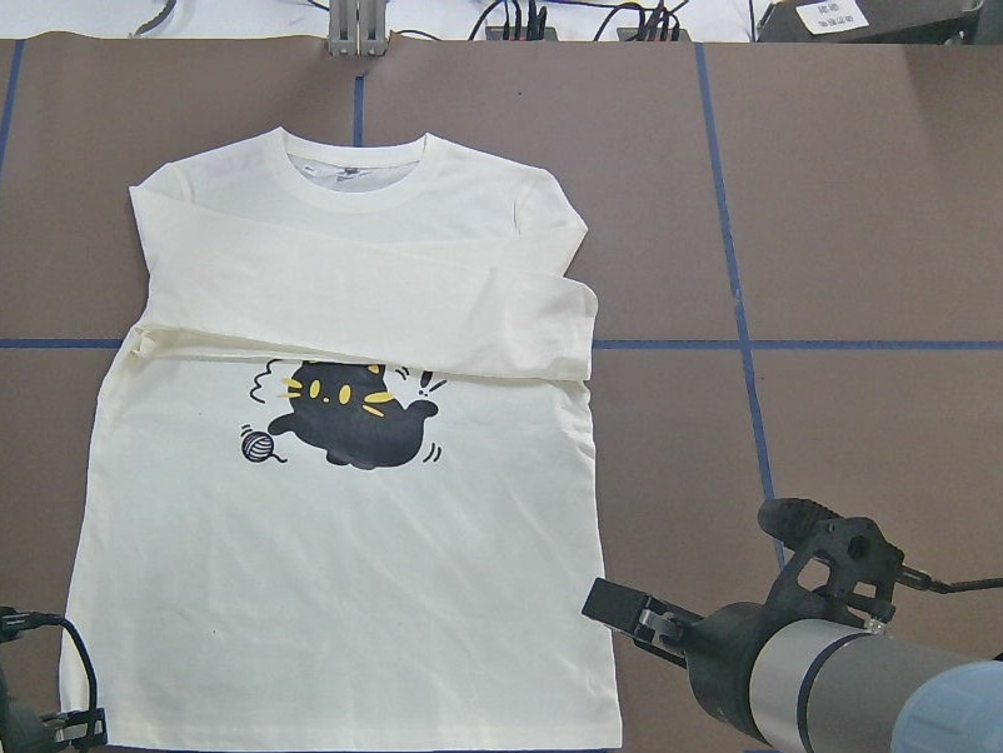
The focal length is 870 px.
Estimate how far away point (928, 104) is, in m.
1.019
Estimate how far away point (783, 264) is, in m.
0.937
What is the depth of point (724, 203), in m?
0.970
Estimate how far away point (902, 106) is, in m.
1.019
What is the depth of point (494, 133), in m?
0.993
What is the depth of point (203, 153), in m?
0.978
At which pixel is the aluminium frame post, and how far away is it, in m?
(357, 28), 0.991 m
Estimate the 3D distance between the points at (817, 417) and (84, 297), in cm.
75.8
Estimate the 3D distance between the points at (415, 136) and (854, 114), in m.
0.513
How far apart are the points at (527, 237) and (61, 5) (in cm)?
75.0
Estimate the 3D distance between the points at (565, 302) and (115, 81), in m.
0.586
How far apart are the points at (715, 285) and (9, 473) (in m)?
0.748
